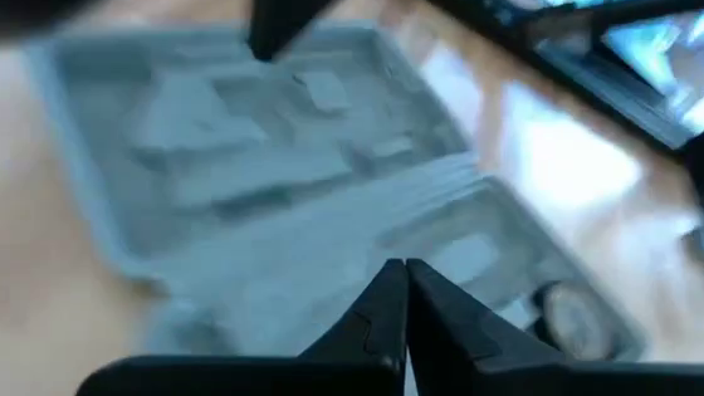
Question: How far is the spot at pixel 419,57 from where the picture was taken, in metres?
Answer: 0.327 metres, roughly.

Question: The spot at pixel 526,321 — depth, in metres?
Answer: Looks like 0.211 metres.

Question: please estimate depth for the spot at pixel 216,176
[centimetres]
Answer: Close to 18.6 centimetres.

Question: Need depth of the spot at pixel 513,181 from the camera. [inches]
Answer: That's 11.4 inches.

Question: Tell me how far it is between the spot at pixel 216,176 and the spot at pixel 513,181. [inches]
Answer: Somewhere around 8.1 inches.

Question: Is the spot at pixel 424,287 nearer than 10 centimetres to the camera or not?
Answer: yep

